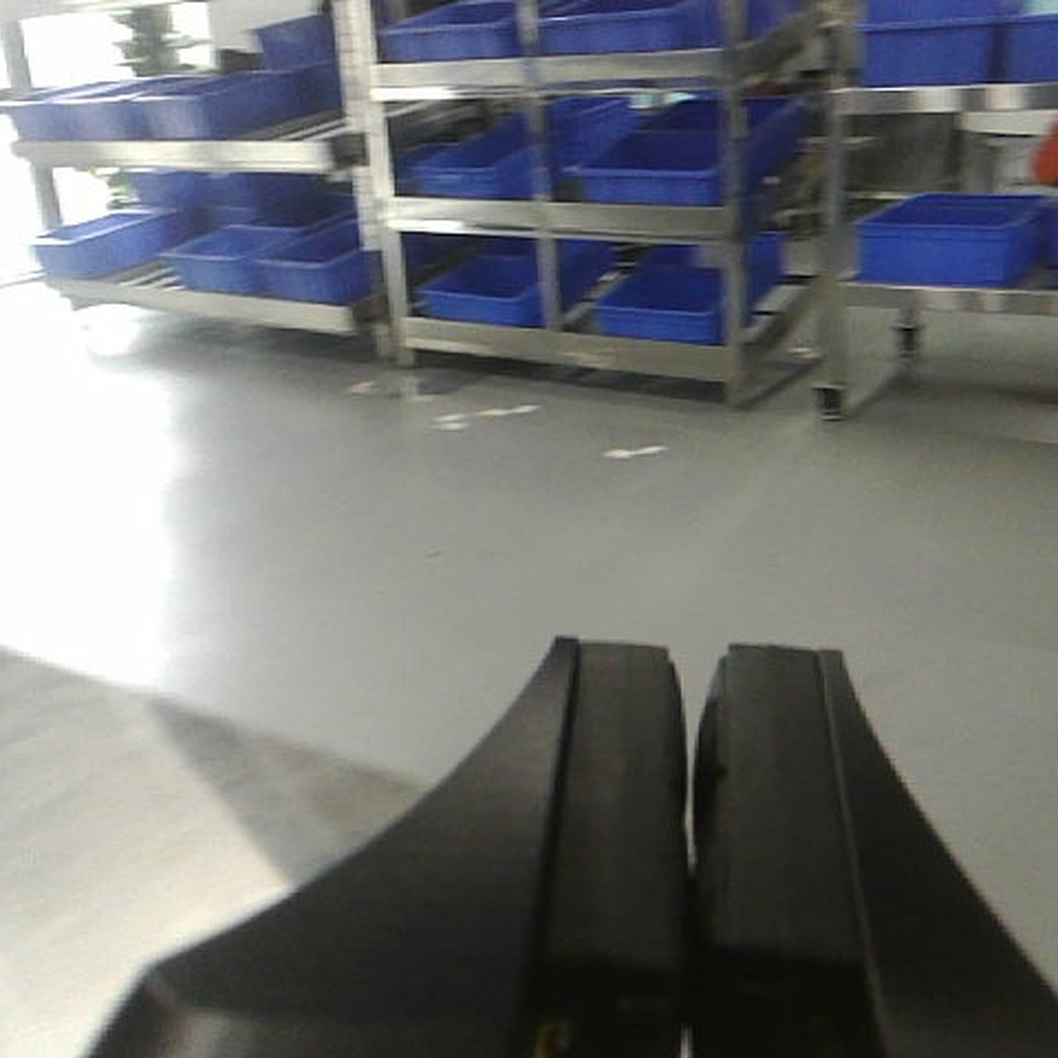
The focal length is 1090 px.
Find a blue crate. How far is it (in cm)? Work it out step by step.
Position in the image: (948, 241)
Opposite edges: (858, 237), (1038, 242)
Span in pixels = √((1038 − 858)² + (242 − 237)²) = 180 px
Actual span ≈ 44.5 cm
Distance = focal length × actual span / span in pixels = 1090 × 44.5 / 180 = 269.5 cm
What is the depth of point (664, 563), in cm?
214.5
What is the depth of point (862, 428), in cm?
275.7
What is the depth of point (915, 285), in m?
2.658
